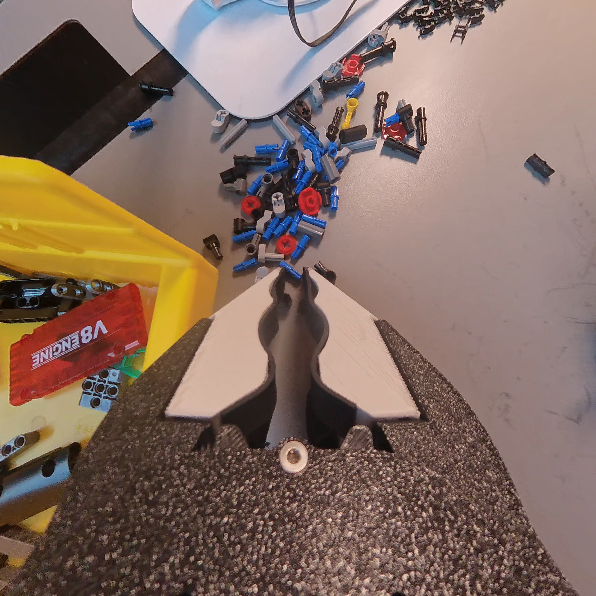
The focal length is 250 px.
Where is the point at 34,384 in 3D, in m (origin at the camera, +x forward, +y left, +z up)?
(0.141, 0.149, -0.049)

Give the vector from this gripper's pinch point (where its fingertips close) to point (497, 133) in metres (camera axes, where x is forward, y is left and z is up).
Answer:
(0.004, -0.125, 0.089)

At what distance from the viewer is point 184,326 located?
0.107m

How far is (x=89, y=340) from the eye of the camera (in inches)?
5.49

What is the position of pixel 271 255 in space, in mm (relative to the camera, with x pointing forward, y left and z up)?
(153, 16, 26)

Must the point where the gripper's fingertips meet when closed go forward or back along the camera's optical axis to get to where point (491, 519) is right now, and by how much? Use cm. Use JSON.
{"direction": "back", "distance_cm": 10.6}

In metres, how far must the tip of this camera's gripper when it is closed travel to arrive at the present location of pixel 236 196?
0.069

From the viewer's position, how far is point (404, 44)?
171 mm

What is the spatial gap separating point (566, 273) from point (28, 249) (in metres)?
0.278

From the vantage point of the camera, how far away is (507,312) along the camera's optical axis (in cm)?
14.1

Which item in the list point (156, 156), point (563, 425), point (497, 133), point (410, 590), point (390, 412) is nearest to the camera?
point (410, 590)

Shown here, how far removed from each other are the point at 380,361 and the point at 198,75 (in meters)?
0.227

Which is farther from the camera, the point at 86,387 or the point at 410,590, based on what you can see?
the point at 86,387

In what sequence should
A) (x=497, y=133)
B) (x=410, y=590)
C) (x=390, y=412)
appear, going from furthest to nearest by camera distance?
(x=497, y=133)
(x=390, y=412)
(x=410, y=590)

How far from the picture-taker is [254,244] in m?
0.154

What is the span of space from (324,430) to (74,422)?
0.493 ft

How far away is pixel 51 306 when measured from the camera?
15.8 centimetres

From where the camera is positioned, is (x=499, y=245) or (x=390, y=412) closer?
(x=390, y=412)

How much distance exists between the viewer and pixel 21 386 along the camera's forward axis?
5.65 inches

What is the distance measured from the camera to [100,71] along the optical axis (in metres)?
0.192

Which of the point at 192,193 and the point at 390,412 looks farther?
the point at 192,193

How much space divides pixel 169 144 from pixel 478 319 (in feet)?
0.761

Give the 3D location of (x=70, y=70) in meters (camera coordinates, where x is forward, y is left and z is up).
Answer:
(0.195, 0.178, 0.178)

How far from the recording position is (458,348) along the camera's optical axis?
14.1 centimetres

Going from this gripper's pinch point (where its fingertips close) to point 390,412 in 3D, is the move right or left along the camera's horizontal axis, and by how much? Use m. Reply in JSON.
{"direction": "right", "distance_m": 0.024}

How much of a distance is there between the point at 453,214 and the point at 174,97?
0.690ft

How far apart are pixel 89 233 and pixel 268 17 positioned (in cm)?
20.6
